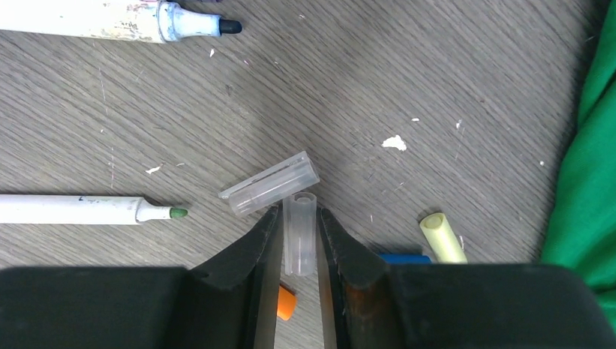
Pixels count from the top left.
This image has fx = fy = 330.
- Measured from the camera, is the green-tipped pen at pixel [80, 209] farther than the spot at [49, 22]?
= Yes
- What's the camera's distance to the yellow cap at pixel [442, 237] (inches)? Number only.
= 5.8
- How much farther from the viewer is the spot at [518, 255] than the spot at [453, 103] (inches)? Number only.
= 1.2
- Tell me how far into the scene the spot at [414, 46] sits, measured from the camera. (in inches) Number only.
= 4.9
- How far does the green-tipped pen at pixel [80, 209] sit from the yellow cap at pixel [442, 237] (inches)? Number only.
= 6.4
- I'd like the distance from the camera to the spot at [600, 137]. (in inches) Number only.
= 4.9
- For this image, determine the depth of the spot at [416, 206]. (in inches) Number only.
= 6.0
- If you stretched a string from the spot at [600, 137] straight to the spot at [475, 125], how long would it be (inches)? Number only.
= 1.8
